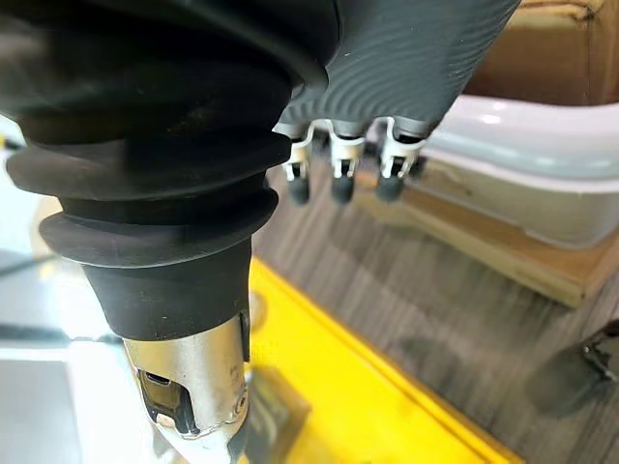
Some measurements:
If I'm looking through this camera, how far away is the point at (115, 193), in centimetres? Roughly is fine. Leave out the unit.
5
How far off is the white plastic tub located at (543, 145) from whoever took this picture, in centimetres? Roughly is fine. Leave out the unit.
13
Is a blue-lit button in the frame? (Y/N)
N
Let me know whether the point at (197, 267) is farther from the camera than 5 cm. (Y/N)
Y
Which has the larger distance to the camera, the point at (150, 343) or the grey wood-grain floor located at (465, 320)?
grey wood-grain floor located at (465, 320)
